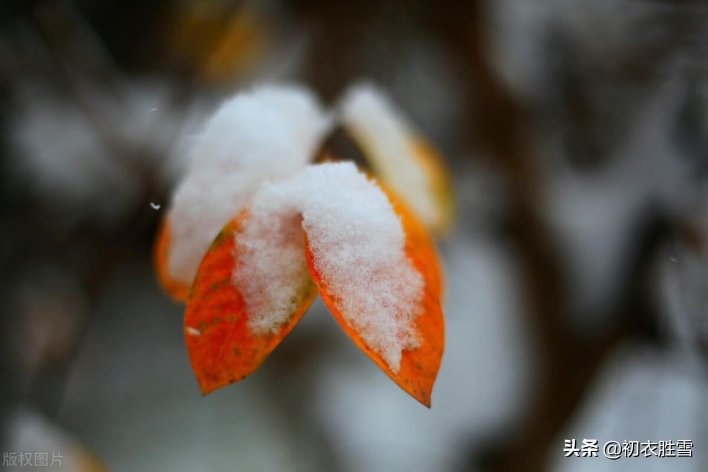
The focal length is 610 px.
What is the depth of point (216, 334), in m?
0.146
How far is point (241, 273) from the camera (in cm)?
15.1
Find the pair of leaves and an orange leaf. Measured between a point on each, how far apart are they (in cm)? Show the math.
Pair of leaves: at (249, 348), depth ≈ 14.4 cm
Orange leaf: at (424, 324), depth ≈ 14.5 cm
Offset in the image plane ≈ 4.1 cm
Depth offset = 14.5 - 14.4 = 0.1 cm
Distance = √(offset in the image plane² + depth offset²) = √(4.1² + 0.1²) = 4.1 cm
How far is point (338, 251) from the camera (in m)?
0.145
